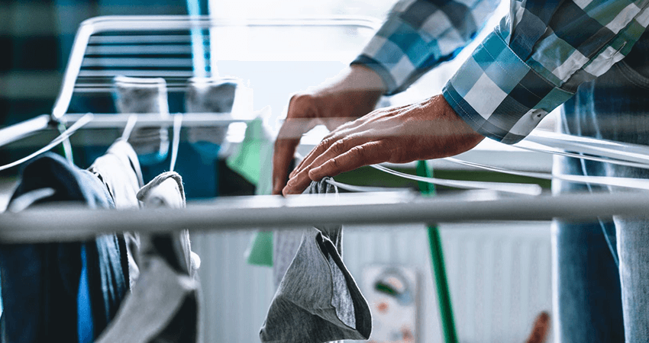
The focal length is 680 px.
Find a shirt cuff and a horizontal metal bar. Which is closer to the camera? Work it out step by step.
Shirt cuff: pixel (502, 93), depth ≈ 62.5 cm
Horizontal metal bar: pixel (211, 22), depth ≈ 138.4 cm
Depths: 62.5 < 138.4
Closer to the camera: shirt cuff
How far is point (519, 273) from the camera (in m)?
1.84
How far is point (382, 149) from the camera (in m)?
0.61
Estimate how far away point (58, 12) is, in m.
1.85
